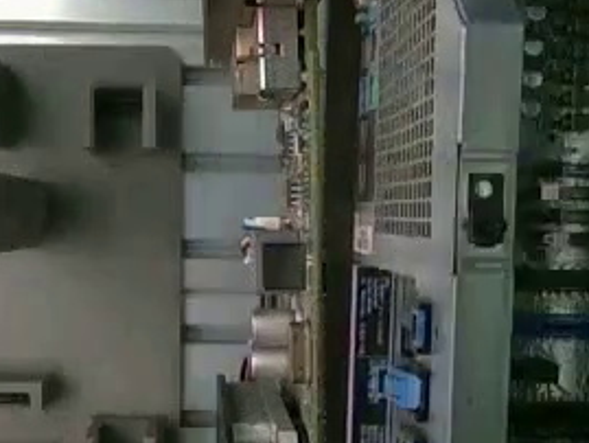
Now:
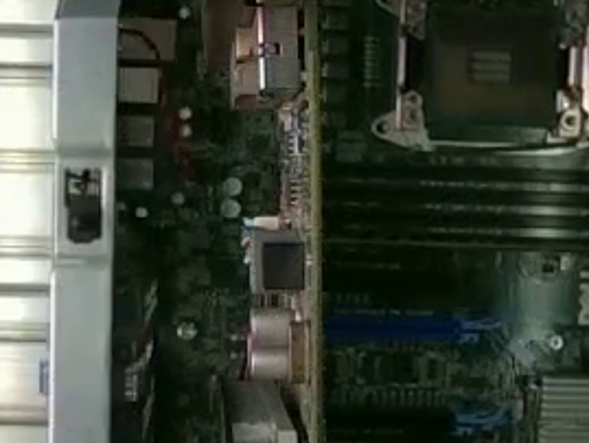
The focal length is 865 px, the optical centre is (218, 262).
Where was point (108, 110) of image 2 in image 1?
[511, 117]
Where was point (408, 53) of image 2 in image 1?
out of view
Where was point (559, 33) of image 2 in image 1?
out of view
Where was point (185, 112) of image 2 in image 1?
hidden
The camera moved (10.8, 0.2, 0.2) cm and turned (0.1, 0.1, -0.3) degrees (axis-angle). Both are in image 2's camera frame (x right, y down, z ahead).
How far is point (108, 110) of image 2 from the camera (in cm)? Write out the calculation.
Same point in image 1: (511, 117)
Lens distortion: small
Corrected for the turn = (511, 117) rotated by (-0.1, -0.1, 0.3) degrees = (510, 120)
Disparity in x = 510 − 108 = 402 px
Pixels from centre = 510 − 218 = 292 px
Depth = (focal length × move right − pixels from centre × move ahead) ÷ disparity = (865 × 10.8 − 292 × 0.2) ÷ 402 = (9342 − 58.4) ÷ 402 = 9283.6 ÷ 402 = 23.1 cm
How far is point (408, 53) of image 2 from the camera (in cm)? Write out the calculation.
Same point in image 1: out of view, so can't triangulate
Depth ≈ 37.7 cm
